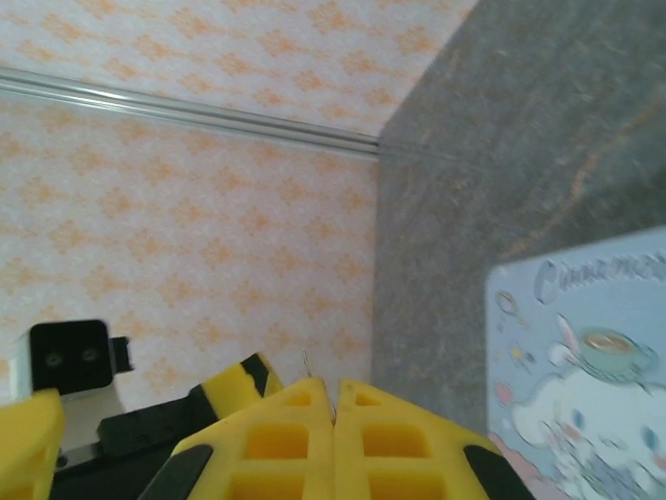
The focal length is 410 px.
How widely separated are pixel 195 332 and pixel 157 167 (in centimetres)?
30.9

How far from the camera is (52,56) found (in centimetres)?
65.5

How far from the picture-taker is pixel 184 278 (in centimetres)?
71.4

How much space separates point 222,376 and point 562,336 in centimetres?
18.5

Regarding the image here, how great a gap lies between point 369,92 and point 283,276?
14.22 inches

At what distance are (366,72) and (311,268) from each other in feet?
1.171

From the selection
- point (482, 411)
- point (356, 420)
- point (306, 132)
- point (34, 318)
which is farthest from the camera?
point (306, 132)

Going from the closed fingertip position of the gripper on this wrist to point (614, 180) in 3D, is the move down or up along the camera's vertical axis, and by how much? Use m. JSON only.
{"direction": "up", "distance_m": 0.080}

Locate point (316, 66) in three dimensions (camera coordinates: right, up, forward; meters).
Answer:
(-0.032, 0.285, 0.641)

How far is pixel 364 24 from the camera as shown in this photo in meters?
0.549

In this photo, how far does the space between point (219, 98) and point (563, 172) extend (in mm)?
616

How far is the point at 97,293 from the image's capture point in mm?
673

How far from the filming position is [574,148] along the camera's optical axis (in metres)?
0.309

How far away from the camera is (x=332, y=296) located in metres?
0.775

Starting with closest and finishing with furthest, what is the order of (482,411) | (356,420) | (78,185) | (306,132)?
(356,420) < (482,411) < (78,185) < (306,132)

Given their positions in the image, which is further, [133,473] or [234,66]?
[234,66]

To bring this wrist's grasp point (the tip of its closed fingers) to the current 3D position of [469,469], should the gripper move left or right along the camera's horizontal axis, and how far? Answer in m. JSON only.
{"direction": "right", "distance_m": 0.019}

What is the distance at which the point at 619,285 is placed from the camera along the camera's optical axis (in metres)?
0.179

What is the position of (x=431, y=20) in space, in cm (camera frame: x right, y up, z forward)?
(12.4, 29.7, 53.1)

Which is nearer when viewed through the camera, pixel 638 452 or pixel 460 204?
pixel 638 452

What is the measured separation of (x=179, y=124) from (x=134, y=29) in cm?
20.1

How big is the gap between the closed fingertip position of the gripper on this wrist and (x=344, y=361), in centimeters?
68.4

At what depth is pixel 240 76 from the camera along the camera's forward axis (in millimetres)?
677

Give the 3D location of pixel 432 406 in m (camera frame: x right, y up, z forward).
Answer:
(0.111, -0.187, 0.475)

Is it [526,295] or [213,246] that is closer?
[526,295]

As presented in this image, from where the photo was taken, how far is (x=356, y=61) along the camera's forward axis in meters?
0.623

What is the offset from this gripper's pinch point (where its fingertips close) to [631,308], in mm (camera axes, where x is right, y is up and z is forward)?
(125, 9, 79)
